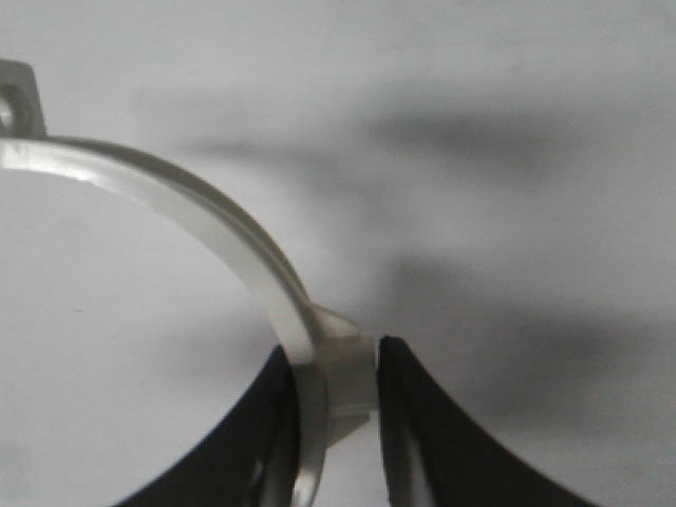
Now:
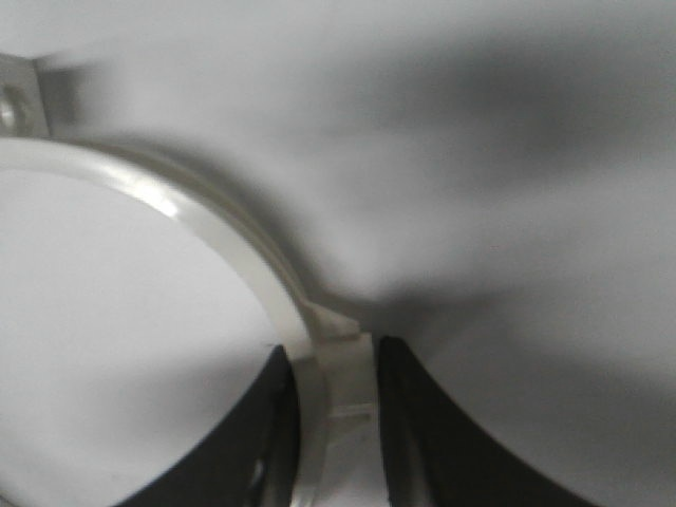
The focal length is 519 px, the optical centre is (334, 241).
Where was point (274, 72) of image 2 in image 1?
[94, 134]
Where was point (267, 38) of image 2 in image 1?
[91, 112]
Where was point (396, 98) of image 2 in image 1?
[174, 163]
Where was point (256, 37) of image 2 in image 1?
[83, 111]
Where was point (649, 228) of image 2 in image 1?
[326, 264]
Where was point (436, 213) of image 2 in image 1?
[196, 240]
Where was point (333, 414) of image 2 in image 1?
moved
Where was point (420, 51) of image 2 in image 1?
[192, 136]
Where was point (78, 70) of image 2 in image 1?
out of view
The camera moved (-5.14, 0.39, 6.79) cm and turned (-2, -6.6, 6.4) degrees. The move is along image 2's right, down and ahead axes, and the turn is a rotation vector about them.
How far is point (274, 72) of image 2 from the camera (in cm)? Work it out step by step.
Same point in image 1: (94, 134)
Lens distortion: small
With the camera's turn undone = (94, 134) rotated by (2, 6.6, -6.4) degrees = (151, 144)
Shift in x = 151 - 274 = -123 px
Pixels from centre = 151 - 334 = -183 px
Depth = (focal length × move right - pixels from centre × move ahead) / shift = (519 × (-5.14) - (-183) × 6.79) / (-123) = (-2667.66 - (-1242.57)) / (-123) = -1425.09 / (-123) = 11.6 cm
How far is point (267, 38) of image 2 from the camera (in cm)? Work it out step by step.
Same point in image 1: (91, 112)
Lens distortion: small
With the camera's turn undone = (91, 112) rotated by (2, 6.6, -6.4) degrees = (146, 123)
Shift in x = 146 - 267 = -121 px
Pixels from centre = 146 - 334 = -188 px
Depth = (focal length × move right - pixels from centre × move ahead) / shift = (519 × (-5.14) - (-188) × 6.79) / (-121) = (-2667.66 - (-1276.52)) / (-121) = -1391.14 / (-121) = 11.5 cm
